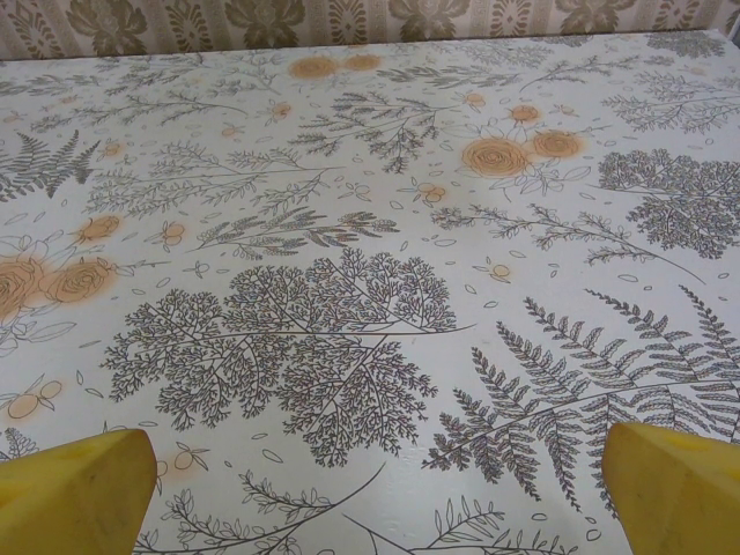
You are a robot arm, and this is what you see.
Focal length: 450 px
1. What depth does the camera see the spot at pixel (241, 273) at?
0.225 m, roughly.
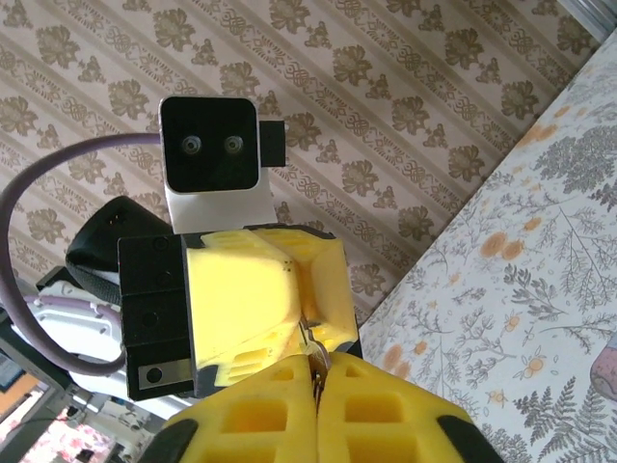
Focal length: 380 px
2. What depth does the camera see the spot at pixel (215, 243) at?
0.122 m, roughly.
